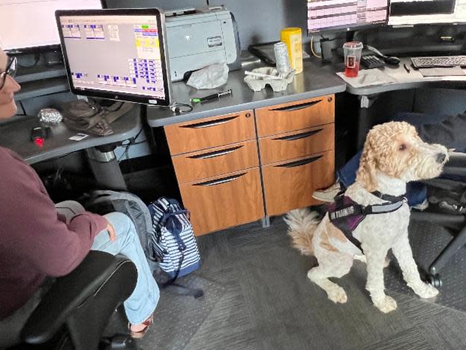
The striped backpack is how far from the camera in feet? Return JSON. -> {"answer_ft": 5.3}
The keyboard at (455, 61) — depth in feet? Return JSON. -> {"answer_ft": 5.8}
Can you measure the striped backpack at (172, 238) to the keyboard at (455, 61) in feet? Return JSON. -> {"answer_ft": 4.2}
